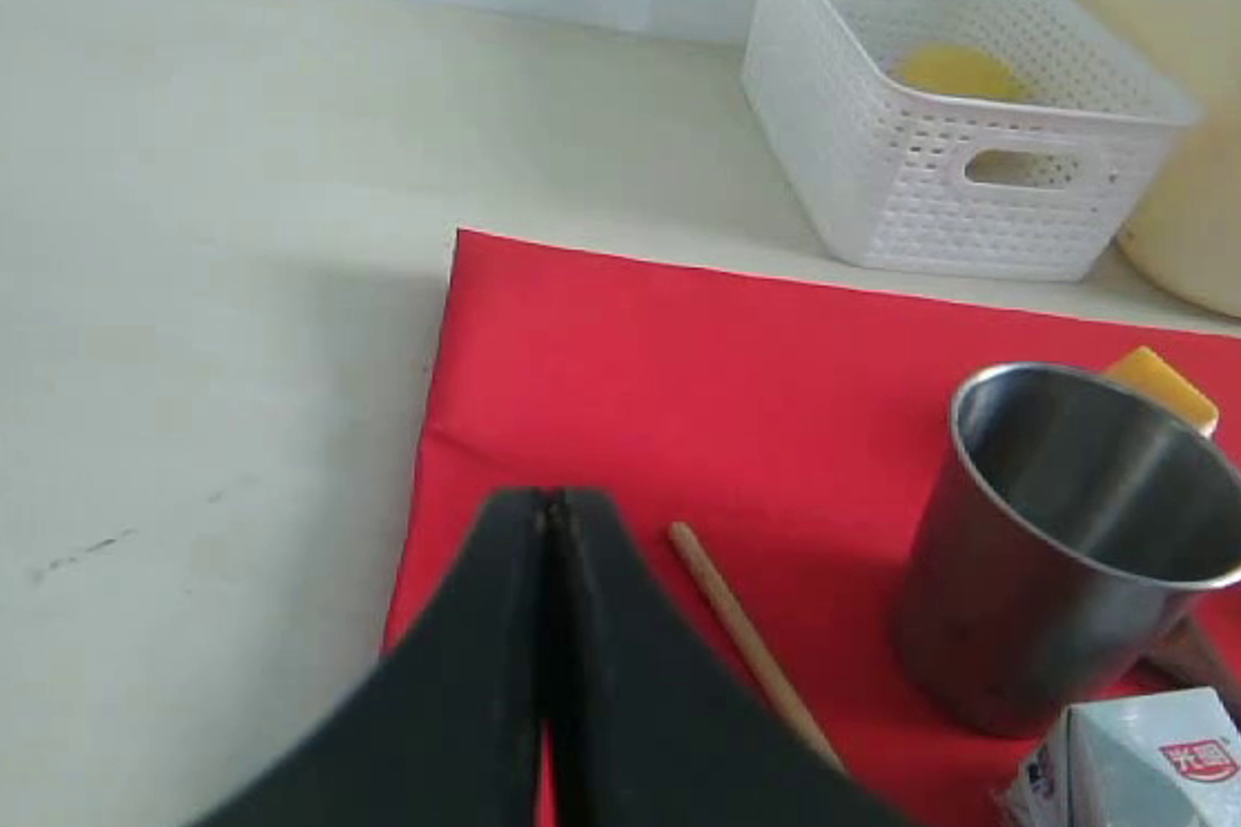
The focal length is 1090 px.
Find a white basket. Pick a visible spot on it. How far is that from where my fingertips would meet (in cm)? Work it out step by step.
Where the fingertips would meet: pixel (559, 568), depth ≈ 12.0 cm
White basket: pixel (876, 152), depth ≈ 45.9 cm
Ahead = object depth − fingertip depth = 45.9 − 12.0 = 33.9 cm
Right of the fingertips ≈ 13.7 cm
Down from the fingertips ≈ -8.3 cm
Straight-line distance = √(ahead² + right² + down²) = √(33.9² + 13.7² + (-8.3)²) = 37.5 cm
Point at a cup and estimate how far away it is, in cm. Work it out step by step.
Pixel: (1086, 513)
Edge pixels: (896, 644), (1180, 420)
Apparent size = √((1180 − 896)² + (644 − 420)²) = 362 px
Actual size ≈ 9.9 cm
Depth = focal length × actual size / apparent size = 1090 × 9.9 / 362 = 29.8 cm
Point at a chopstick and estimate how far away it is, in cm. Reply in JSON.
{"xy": [694, 558], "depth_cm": 33.2}
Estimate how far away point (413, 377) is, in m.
0.39
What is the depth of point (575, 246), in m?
0.47
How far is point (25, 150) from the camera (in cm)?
47.4
